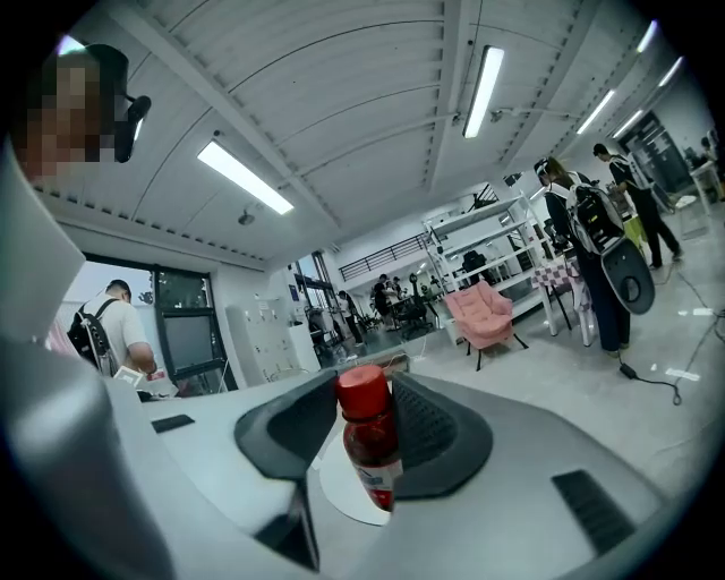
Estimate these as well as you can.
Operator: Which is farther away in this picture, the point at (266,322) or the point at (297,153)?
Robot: the point at (266,322)
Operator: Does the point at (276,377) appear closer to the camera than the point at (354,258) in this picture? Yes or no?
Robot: yes
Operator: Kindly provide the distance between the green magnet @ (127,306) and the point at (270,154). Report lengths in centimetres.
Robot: not visible
